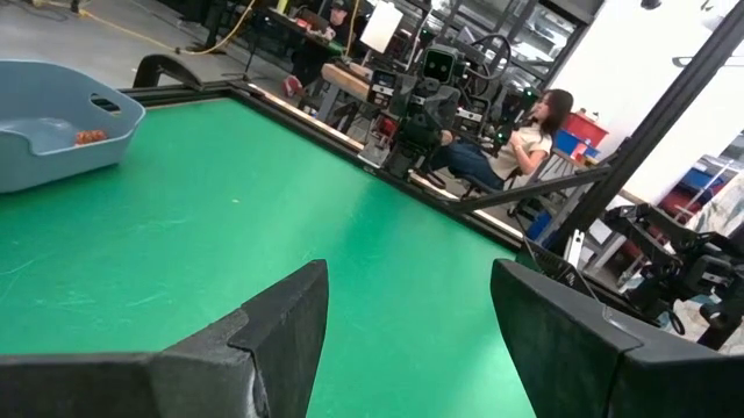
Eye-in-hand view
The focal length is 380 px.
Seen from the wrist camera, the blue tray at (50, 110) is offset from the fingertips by 0.329 m left.
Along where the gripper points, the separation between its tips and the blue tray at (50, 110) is 0.278 m.
